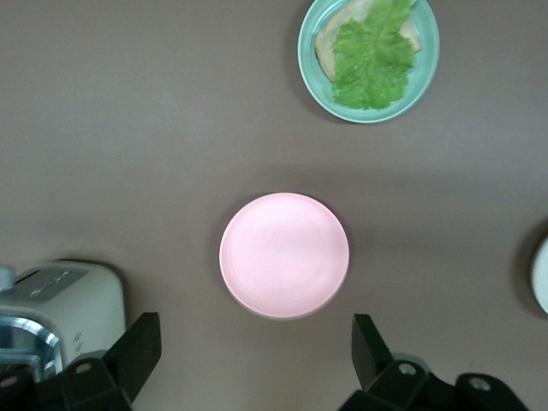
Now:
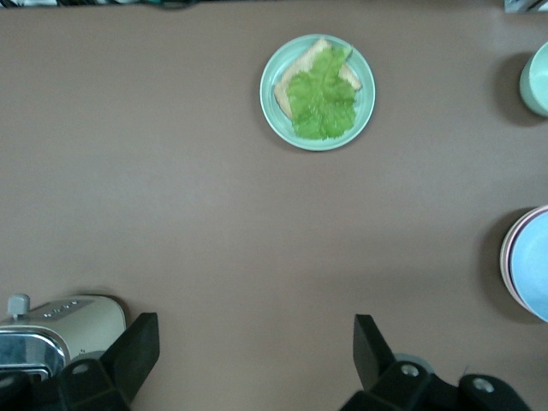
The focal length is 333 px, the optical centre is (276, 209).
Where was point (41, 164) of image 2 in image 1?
[23, 103]
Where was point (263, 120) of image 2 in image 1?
[297, 77]
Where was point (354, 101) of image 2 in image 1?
[409, 66]
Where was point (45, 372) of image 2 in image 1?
[37, 359]
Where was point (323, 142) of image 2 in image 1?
[364, 113]
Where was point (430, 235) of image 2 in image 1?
[465, 229]
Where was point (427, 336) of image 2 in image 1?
[442, 333]
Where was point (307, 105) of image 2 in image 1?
[354, 66]
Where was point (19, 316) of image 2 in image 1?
[3, 292]
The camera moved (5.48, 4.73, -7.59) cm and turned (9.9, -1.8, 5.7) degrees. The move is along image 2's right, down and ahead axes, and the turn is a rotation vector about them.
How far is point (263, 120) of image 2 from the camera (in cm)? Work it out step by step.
Same point in image 1: (297, 77)
Lens distortion: small
Without the rotation = (297, 77) rotated by (-9.9, 1.8, -5.7) degrees = (296, 138)
Shift in x = 296 - 263 = 33 px
Pixels from centre = 296 - 276 = 20 px
Depth = (focal length * move right - pixels from centre * move ahead) / shift = (333 * 5.48 - 20 * (-7.59)) / 33 = (1824.84 - (-151.8)) / 33 = 1976.64 / 33 = 59.9 cm
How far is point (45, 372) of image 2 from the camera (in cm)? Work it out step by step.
Same point in image 1: (37, 359)
Lens distortion: small
Without the rotation = (37, 359) rotated by (-9.9, 1.8, -5.7) degrees = (48, 456)
Shift in y = 456 - 372 = 84 px
Pixels from centre = 456 - 209 = 247 px
Depth = (focal length * move down - pixels from centre * move ahead) / shift = (333 * 4.73 - 247 * (-7.59)) / 84 = (1575.09 - (-1874.73)) / 84 = 3449.82 / 84 = 41.1 cm
